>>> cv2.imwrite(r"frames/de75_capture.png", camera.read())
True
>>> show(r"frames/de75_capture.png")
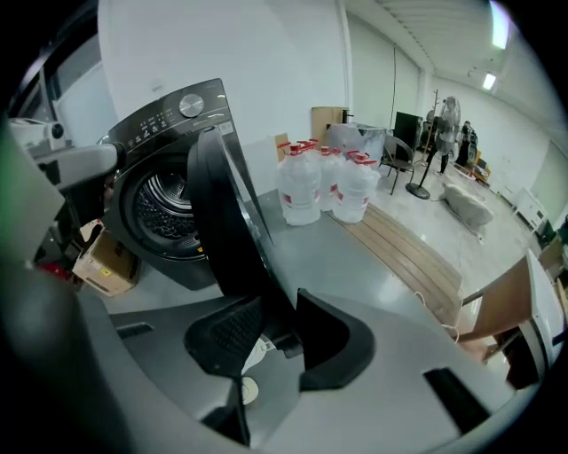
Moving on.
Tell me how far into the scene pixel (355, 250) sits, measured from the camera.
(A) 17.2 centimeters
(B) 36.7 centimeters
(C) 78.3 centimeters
C
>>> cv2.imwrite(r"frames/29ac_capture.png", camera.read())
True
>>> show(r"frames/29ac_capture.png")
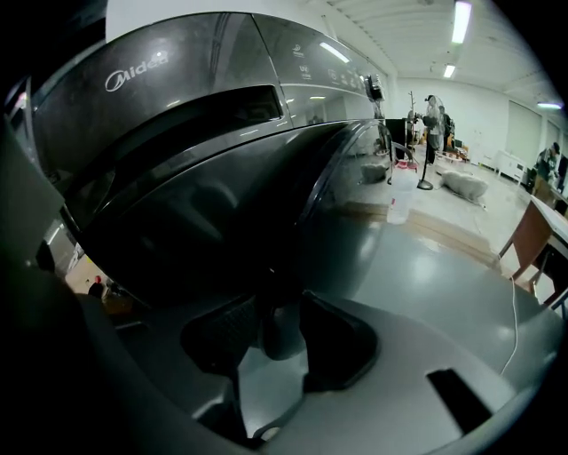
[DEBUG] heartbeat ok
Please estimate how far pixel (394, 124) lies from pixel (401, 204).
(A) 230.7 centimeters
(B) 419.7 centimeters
A
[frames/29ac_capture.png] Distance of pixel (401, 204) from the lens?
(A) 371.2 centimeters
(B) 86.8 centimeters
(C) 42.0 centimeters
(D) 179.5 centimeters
B
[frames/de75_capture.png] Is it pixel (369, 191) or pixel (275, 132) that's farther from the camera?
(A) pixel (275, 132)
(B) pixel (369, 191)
A
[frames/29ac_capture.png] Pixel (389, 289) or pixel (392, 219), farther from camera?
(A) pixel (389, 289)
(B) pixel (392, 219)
B
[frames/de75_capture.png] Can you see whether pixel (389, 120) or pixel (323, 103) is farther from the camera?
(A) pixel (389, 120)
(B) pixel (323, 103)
A
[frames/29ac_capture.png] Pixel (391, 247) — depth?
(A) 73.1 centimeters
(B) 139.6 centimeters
A
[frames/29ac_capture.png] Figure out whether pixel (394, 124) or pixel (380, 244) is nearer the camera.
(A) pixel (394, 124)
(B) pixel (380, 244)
B
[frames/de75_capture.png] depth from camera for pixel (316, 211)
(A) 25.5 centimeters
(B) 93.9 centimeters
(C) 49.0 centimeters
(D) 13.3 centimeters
B
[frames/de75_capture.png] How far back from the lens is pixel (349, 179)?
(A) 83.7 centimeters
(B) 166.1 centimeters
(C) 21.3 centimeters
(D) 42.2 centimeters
A
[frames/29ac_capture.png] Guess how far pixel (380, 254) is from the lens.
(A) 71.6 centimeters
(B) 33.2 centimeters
A
